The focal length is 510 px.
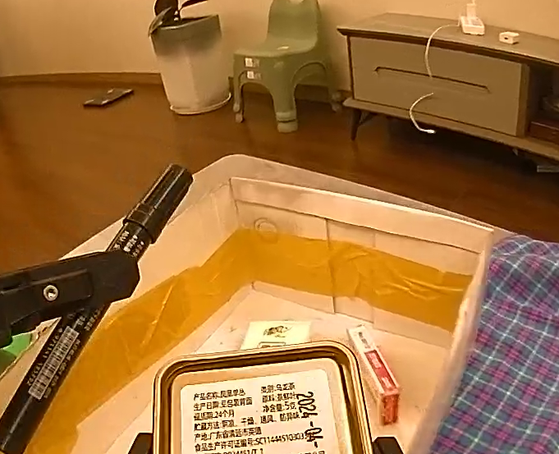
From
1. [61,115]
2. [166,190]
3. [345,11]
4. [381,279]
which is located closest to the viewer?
[166,190]

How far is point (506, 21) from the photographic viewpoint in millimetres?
1536

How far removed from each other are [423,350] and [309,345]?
1.000ft

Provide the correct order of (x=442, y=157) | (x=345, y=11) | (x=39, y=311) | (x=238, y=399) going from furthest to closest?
(x=345, y=11) → (x=442, y=157) → (x=39, y=311) → (x=238, y=399)

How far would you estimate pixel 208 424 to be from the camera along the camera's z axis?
3.99 inches

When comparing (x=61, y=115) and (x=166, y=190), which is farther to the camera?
(x=61, y=115)

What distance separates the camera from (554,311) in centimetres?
41.1

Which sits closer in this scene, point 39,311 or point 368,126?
point 39,311

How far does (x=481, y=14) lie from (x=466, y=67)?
36.9 cm

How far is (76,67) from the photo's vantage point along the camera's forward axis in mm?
3411

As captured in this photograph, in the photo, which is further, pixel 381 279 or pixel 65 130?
pixel 65 130

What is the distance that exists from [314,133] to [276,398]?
1936mm

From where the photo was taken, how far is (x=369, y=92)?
5.533 ft

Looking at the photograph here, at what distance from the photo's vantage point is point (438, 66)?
1459mm

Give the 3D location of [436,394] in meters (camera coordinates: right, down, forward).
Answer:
(0.073, 0.075, 0.215)

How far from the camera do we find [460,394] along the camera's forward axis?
0.352m

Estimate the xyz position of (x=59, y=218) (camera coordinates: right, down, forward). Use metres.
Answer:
(-0.796, -0.051, 1.722)

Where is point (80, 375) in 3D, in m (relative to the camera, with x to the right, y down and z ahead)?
(-0.137, 0.098, 0.316)

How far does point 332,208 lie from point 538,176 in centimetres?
143.6

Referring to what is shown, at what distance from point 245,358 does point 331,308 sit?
1.089ft

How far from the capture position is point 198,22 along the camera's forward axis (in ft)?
6.999

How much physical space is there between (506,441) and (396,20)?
1674 millimetres

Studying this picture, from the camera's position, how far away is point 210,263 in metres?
0.423
